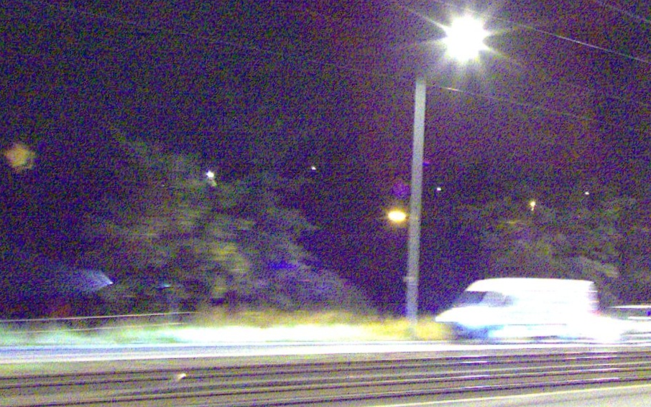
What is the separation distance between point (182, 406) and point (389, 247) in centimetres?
4329

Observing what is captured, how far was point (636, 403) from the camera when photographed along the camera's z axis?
8.27 metres

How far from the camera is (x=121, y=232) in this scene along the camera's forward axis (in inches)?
1236

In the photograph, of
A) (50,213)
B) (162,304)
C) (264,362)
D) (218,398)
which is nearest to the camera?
(218,398)

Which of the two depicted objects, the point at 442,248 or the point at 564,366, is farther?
the point at 442,248

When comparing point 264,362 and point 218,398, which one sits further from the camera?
point 264,362

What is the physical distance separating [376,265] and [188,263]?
1944 cm

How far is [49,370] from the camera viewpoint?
1182 cm

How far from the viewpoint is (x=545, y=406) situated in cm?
804

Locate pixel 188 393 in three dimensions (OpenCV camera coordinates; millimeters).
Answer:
(-1795, 2410, 9282)

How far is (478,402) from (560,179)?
4028 cm

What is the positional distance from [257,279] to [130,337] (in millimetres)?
11755

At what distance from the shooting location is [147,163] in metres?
32.3

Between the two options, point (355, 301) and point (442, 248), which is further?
point (442, 248)

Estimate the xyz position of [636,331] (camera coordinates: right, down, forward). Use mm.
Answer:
(10242, 4001, 22262)

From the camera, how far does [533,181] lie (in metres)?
43.3

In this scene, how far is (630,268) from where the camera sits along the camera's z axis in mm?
52176

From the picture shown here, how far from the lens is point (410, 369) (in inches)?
460

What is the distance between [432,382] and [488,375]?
1.33 metres

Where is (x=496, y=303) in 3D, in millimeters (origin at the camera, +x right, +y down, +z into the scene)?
(6832, 3789, 27557)

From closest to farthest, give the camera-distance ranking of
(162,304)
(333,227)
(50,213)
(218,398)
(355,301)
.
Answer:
(218,398) < (162,304) < (355,301) < (333,227) < (50,213)

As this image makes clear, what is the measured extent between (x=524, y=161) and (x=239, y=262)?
20644 millimetres

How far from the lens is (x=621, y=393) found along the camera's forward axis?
355 inches
